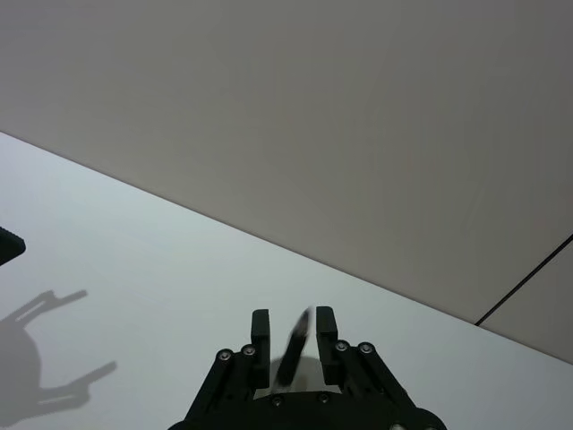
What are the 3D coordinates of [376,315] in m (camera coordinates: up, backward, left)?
(-0.120, -0.421, -0.111)

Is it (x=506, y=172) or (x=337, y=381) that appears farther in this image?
(x=506, y=172)

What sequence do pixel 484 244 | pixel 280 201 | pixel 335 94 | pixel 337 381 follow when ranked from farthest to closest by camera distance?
pixel 280 201, pixel 484 244, pixel 335 94, pixel 337 381

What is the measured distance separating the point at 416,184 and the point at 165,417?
31.2cm

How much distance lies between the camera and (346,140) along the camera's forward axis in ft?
1.108

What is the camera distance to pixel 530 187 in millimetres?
299

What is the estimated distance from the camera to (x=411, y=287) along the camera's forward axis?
43.2 centimetres

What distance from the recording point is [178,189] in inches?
18.55

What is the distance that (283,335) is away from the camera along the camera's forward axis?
1.264 ft

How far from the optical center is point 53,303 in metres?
0.356

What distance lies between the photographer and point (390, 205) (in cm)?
36.7

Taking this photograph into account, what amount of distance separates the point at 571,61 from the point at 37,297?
19.56 inches

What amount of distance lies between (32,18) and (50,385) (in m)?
0.376

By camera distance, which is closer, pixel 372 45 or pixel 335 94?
pixel 372 45

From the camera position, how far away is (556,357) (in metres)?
0.418

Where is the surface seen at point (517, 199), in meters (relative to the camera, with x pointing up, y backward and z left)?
(0.014, -0.310, -0.207)

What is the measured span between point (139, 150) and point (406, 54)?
1.101 ft

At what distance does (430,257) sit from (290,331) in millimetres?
176

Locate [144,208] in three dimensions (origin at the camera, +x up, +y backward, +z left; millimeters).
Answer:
(9, -468, 185)

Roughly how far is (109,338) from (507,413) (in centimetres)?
41.6

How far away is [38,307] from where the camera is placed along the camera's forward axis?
350 mm

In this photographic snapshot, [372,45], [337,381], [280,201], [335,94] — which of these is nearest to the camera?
[337,381]

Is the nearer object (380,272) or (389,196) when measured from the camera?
(389,196)
